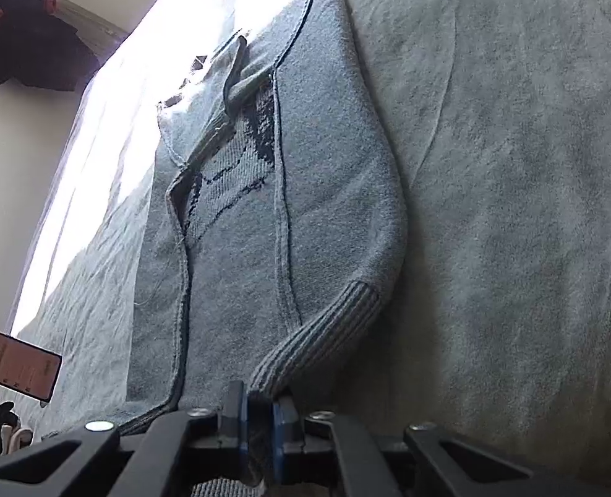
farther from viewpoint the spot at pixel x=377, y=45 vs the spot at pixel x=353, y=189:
spot at pixel x=377, y=45
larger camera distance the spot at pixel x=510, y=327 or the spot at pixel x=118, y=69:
spot at pixel x=118, y=69
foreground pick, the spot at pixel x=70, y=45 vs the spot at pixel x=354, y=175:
spot at pixel x=354, y=175
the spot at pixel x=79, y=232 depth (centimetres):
76.3
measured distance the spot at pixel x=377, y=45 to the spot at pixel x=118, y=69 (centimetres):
135.7
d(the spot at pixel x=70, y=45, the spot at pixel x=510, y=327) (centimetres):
264.3
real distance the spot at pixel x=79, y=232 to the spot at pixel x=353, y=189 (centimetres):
68.2
